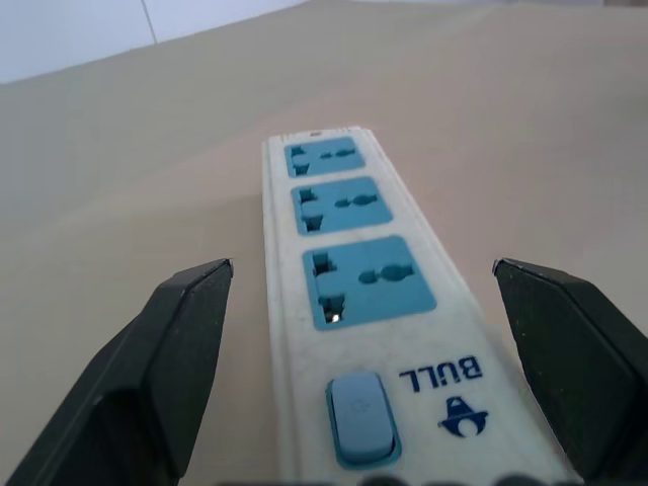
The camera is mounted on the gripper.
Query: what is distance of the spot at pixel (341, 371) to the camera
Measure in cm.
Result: Estimated at 9.0cm.
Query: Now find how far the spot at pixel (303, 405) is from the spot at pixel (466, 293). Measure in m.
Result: roughly 0.052m
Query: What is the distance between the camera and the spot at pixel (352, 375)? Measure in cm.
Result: The depth is 8.6cm.
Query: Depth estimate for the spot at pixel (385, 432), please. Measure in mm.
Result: Maybe 76mm.
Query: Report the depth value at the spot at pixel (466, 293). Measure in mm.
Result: The spot at pixel (466, 293) sits about 105mm away.
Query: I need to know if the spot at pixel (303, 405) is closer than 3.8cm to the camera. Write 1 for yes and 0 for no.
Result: 0
